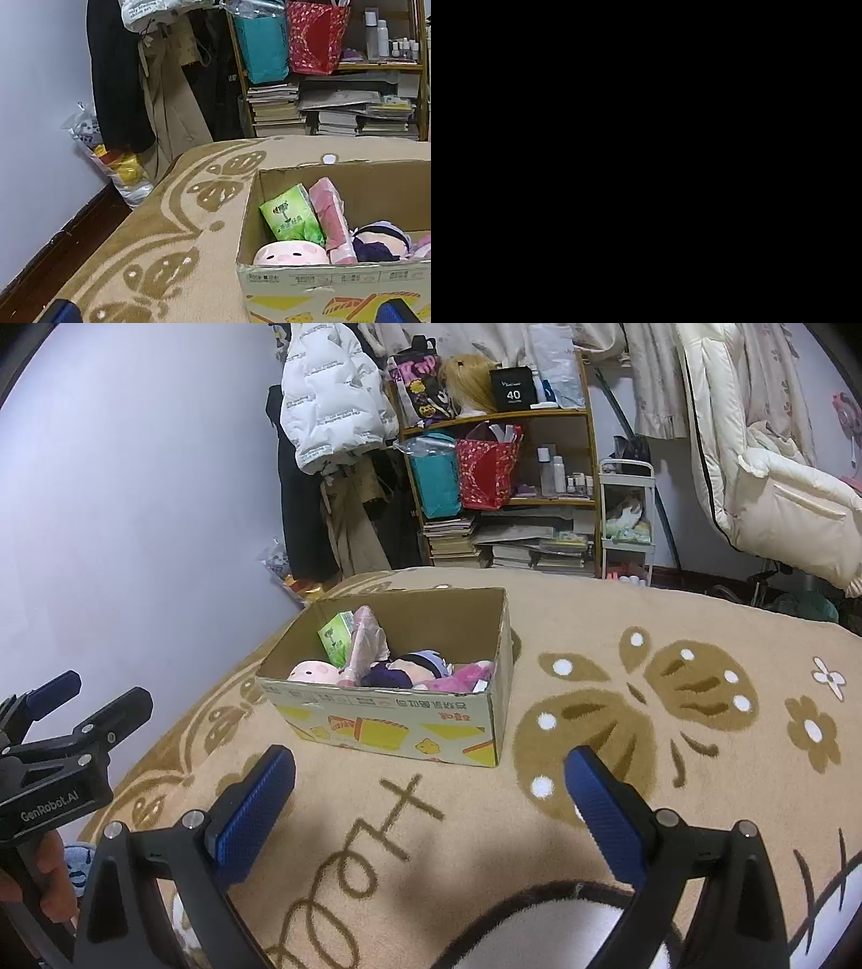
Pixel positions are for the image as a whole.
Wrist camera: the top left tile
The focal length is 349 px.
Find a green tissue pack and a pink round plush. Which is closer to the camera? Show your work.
Green tissue pack: pixel (290, 217), depth ≈ 37.8 cm
Pink round plush: pixel (290, 254), depth ≈ 31.5 cm
Compare the depths: 31.5 < 37.8
Closer: pink round plush
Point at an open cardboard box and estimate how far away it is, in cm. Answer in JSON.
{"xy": [369, 295], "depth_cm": 28.5}
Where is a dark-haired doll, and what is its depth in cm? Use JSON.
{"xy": [380, 240], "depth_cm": 34.4}
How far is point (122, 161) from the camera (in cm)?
128.0
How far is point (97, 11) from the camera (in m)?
1.004
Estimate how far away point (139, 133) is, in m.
1.230
